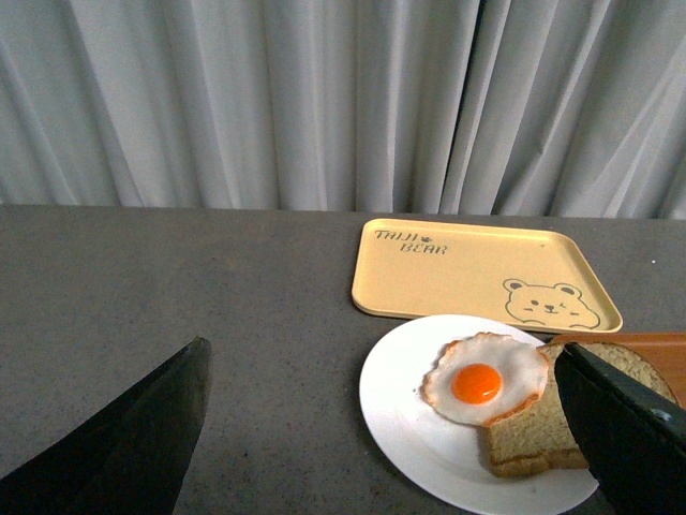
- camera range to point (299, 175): 0.680 m
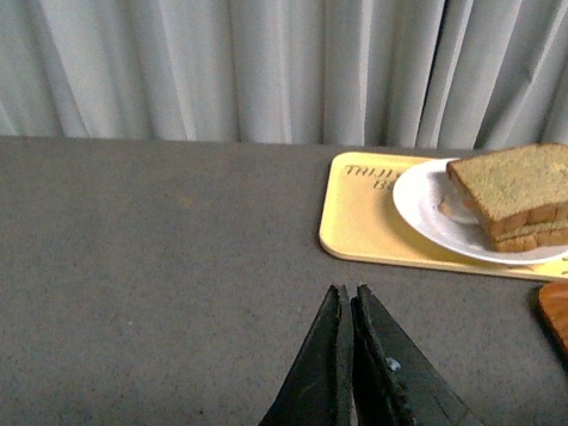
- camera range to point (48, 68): 0.665 m
